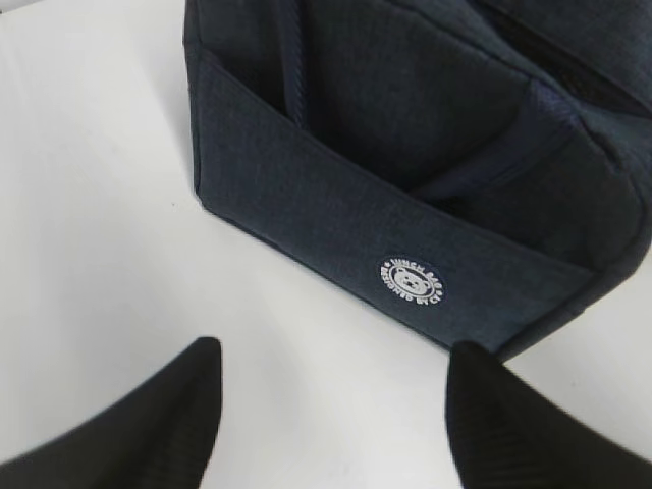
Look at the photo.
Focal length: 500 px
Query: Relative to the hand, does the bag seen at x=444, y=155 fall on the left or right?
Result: right
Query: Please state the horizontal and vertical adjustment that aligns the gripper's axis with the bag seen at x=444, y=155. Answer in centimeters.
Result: 4.5 cm right, 3.0 cm up
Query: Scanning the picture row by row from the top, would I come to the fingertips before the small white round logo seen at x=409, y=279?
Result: no
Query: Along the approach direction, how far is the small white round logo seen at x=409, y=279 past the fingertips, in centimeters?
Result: 13.6 cm
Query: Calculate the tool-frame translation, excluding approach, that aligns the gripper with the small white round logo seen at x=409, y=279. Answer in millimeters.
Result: 40 mm right, 43 mm down
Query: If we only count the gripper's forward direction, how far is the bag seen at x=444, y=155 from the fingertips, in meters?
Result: 0.103 m
